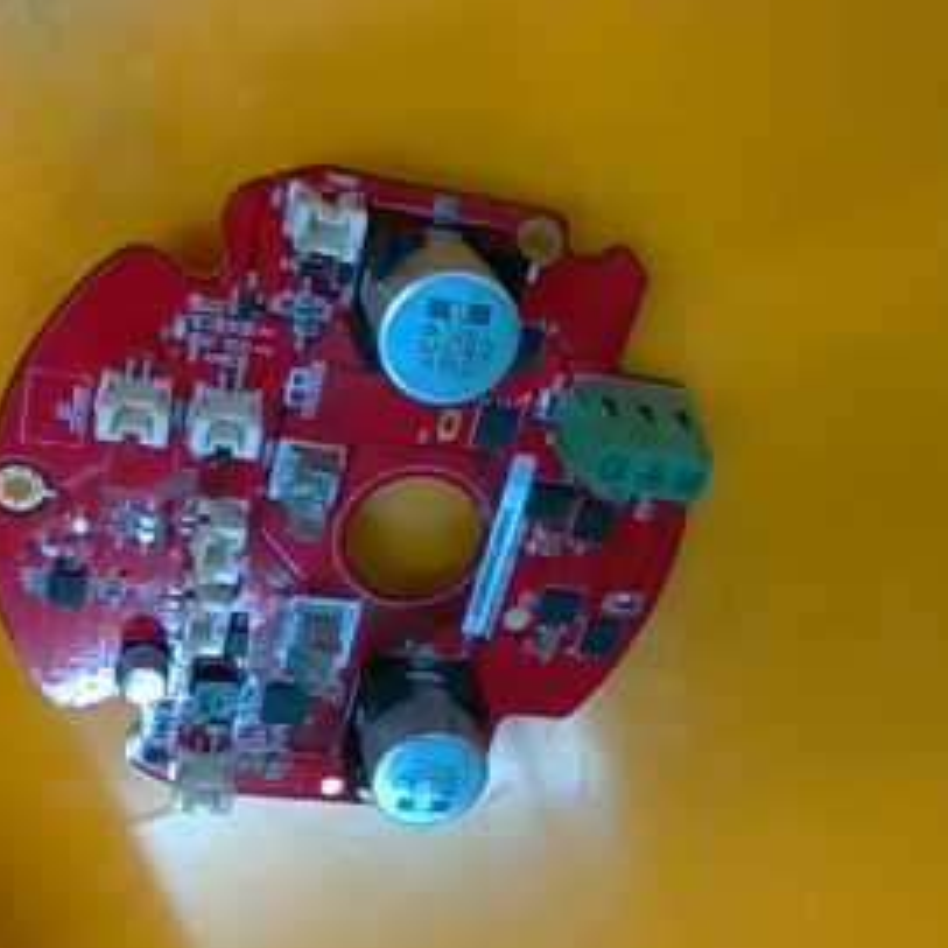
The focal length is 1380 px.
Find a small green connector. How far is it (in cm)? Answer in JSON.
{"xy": [610, 435], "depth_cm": 16.5}
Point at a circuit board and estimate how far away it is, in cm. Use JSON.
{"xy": [176, 498], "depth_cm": 16.9}
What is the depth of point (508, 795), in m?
0.212
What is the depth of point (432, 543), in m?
0.182
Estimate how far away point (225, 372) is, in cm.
16.2
